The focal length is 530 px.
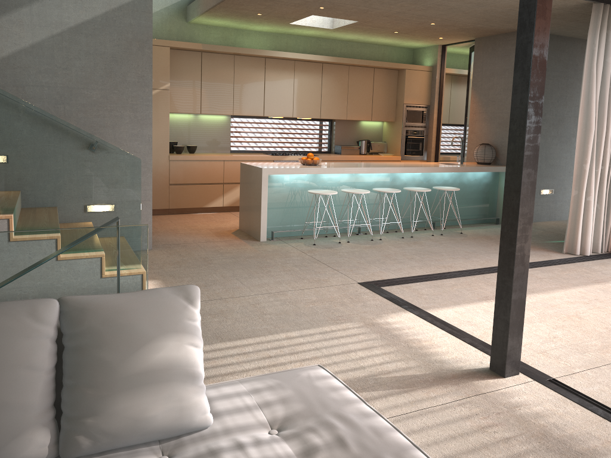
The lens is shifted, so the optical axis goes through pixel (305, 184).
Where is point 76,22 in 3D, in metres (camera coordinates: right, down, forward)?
(-2.28, -1.62, 5.25)

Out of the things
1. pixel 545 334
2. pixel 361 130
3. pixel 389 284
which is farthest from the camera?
pixel 361 130

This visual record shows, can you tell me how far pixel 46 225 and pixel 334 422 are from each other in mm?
3165

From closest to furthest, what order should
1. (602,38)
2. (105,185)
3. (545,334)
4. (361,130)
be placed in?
(545,334) → (105,185) → (602,38) → (361,130)

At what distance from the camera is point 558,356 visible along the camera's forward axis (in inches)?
138

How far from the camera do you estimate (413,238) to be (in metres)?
6.90

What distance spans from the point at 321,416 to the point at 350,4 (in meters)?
5.64

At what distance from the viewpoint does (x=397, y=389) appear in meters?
2.95

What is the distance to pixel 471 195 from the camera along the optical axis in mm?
8053

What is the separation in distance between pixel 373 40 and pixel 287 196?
162 inches

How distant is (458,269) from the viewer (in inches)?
216

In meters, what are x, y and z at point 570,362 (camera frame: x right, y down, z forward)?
(1.72, 1.15, 3.43)

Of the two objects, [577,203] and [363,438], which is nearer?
[363,438]

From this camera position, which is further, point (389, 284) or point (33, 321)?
point (389, 284)

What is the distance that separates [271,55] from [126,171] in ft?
14.8

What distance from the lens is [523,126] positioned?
9.74ft

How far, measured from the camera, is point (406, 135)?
970 cm

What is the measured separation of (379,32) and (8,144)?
20.1 ft

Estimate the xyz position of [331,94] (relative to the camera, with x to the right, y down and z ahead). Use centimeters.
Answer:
(45, -157, 914)

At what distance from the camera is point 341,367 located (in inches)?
126

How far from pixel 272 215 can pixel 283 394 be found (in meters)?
4.58

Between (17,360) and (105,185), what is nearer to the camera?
(17,360)

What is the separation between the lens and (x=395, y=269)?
5.41 m
